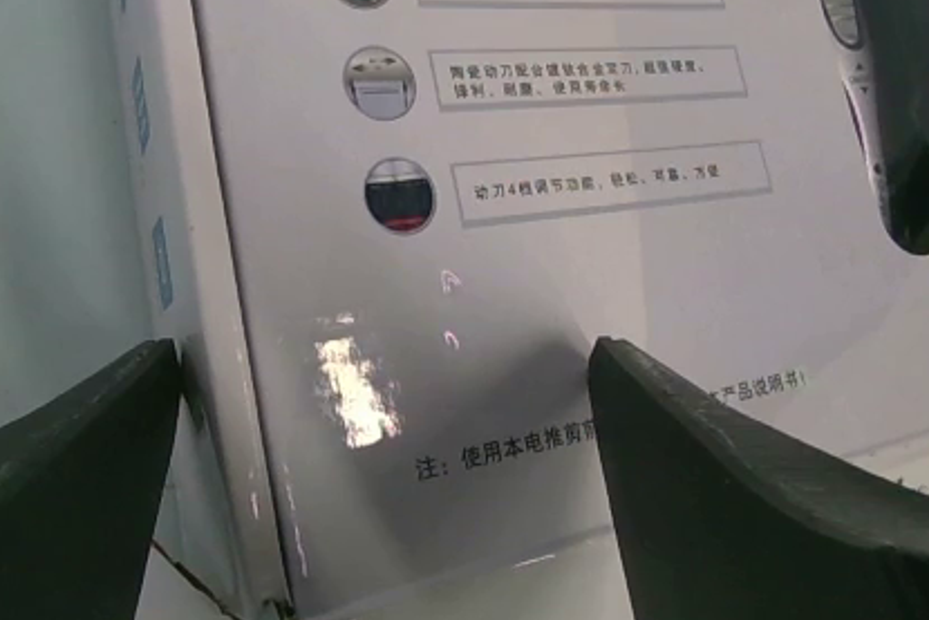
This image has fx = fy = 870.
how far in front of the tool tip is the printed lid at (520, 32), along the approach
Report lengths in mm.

49 millimeters along the approach axis.

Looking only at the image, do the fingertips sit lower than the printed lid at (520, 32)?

Yes.

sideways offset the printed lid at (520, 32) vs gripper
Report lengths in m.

About 0.023 meters right.

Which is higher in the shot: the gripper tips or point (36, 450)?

In the shot, the gripper tips appear higher than point (36, 450).

